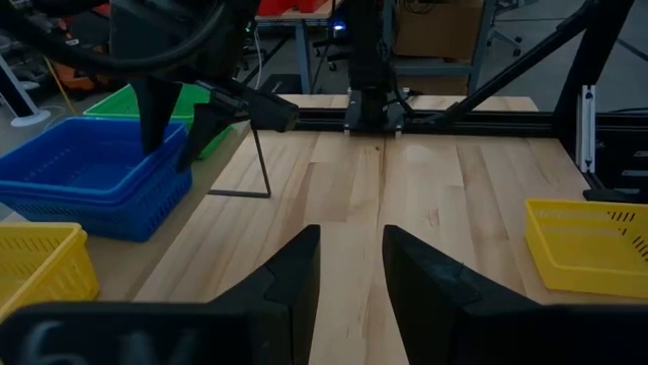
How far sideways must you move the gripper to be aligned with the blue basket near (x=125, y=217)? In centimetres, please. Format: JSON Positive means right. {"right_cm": -18}
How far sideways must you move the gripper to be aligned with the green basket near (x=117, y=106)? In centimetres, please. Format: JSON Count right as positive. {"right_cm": -28}
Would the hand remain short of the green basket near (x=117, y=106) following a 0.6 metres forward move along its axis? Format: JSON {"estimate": false}
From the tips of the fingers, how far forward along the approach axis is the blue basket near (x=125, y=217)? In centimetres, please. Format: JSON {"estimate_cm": 15}
